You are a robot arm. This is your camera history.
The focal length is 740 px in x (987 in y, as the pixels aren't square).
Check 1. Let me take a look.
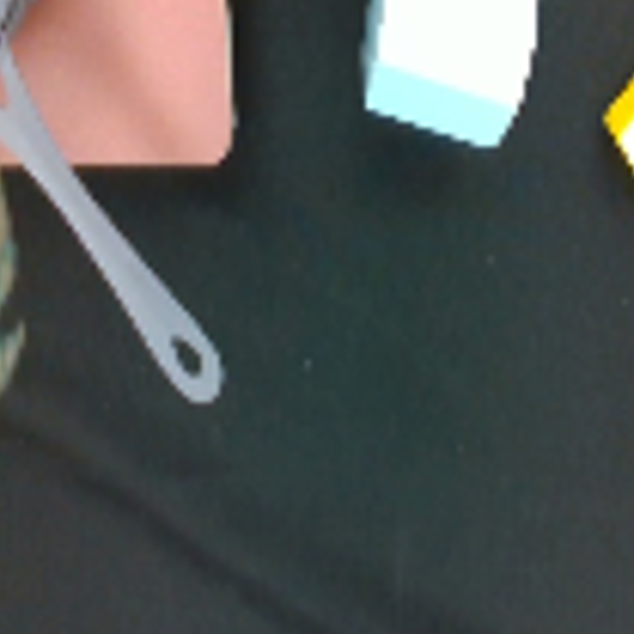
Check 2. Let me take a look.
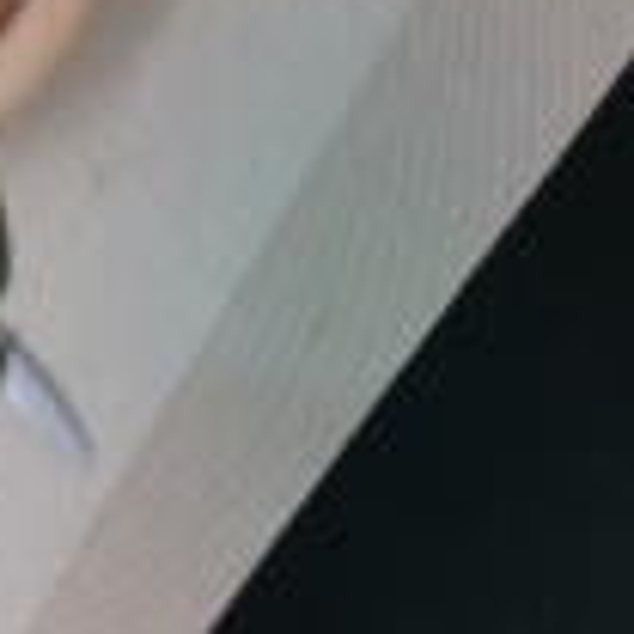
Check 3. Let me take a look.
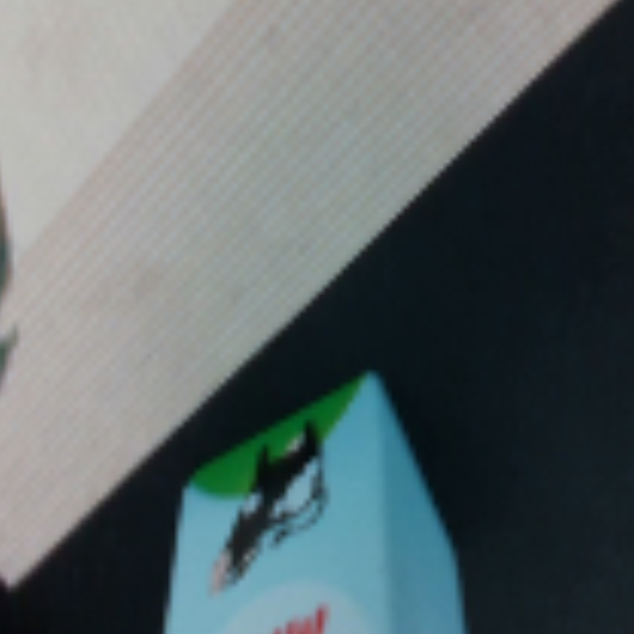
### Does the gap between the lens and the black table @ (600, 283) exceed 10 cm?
yes

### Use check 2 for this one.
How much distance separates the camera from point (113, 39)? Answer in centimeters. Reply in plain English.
It's 15.5 cm away.

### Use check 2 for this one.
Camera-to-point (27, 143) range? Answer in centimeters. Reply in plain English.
16.5 cm.

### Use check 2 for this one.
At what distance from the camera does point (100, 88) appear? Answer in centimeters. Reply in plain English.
Looks like 15.9 cm.

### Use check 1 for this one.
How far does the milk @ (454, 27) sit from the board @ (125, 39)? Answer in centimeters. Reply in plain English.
My estimate is 11.8 cm.

